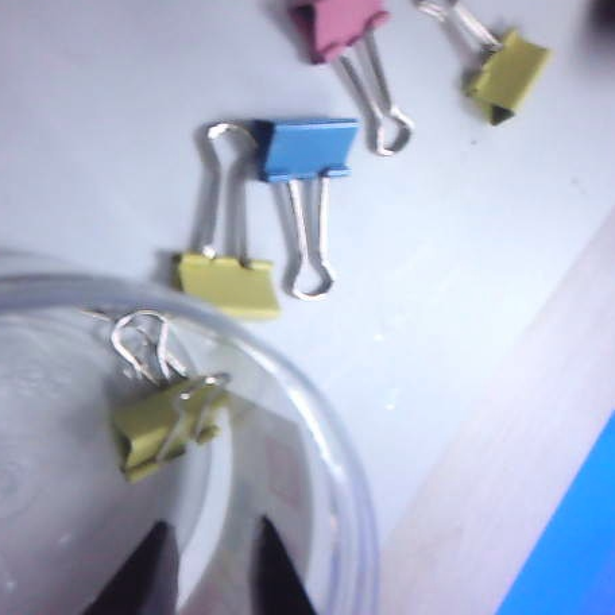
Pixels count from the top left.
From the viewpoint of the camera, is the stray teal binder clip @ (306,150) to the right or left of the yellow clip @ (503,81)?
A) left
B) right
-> A) left
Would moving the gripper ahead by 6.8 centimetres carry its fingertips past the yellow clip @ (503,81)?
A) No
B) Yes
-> A) No
